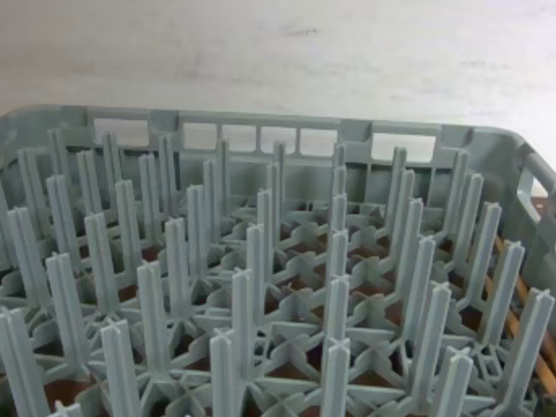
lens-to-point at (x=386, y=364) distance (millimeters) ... 334
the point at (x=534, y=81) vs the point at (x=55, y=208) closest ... point at (x=55, y=208)
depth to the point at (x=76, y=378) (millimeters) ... 322
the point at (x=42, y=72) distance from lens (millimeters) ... 615
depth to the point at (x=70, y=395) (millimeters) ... 313
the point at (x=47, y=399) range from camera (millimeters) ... 310
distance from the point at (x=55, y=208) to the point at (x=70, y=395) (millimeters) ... 192
